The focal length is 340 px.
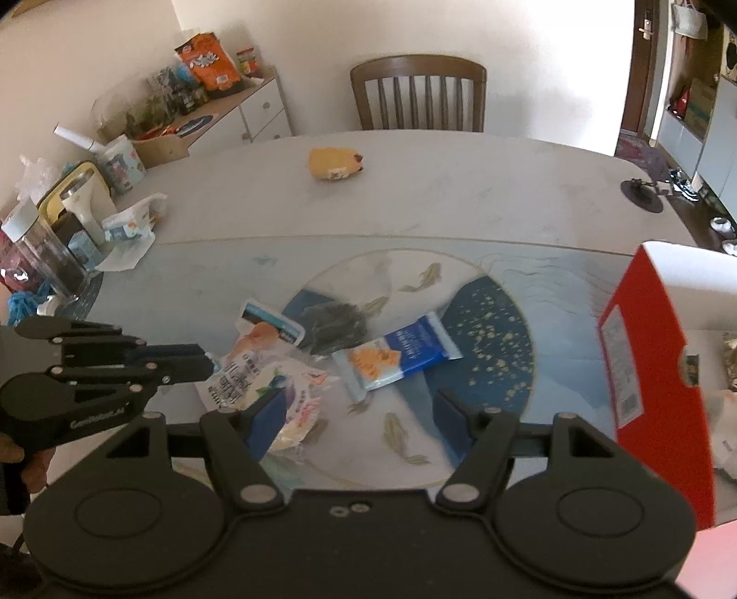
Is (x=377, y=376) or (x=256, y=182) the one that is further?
(x=256, y=182)

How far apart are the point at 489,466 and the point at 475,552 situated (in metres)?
0.03

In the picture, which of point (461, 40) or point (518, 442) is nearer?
point (518, 442)

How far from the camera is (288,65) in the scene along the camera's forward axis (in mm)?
680

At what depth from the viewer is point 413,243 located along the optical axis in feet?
1.10

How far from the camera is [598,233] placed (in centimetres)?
34.5

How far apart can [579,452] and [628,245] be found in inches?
15.59

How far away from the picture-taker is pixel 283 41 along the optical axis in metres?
0.62

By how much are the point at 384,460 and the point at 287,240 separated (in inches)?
9.22

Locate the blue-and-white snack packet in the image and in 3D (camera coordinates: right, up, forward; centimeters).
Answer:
(399, 357), at (2.0, -2.8, 25.8)

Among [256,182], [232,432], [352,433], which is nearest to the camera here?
[232,432]

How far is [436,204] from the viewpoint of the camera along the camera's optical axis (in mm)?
373

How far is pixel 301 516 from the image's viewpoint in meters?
0.05

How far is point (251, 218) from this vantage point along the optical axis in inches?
14.15

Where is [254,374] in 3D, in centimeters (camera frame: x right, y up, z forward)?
(-9.1, -4.1, 24.9)

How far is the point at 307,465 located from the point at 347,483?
0.093 ft

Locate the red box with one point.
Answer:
(645, 369)

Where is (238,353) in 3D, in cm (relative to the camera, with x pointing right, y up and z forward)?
(-10.8, -2.6, 26.0)

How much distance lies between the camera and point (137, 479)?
0.167 ft
